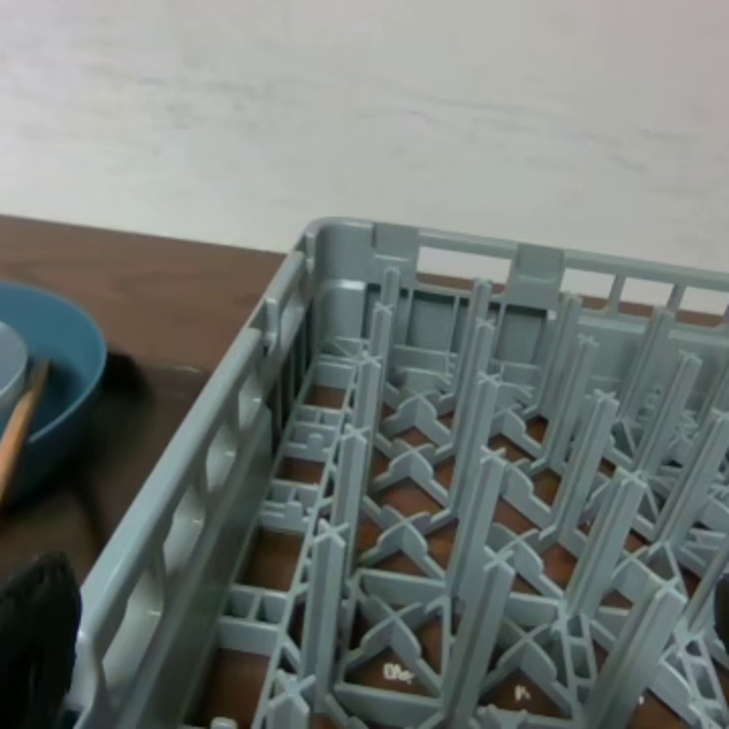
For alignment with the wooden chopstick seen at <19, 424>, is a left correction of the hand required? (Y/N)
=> Y.
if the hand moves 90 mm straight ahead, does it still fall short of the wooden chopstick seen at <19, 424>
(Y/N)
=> Y.
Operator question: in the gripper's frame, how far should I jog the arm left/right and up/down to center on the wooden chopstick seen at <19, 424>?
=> Left 161 mm, down 71 mm.
